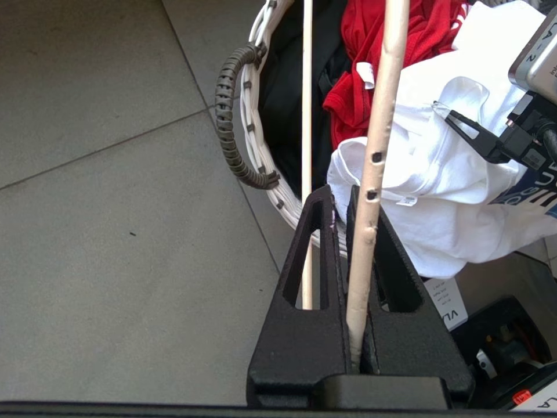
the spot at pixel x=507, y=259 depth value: 0.530m
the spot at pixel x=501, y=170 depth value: 0.298m
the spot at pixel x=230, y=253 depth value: 0.706m
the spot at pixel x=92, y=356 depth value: 0.687m
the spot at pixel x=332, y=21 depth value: 0.369m
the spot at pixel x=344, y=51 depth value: 0.372m
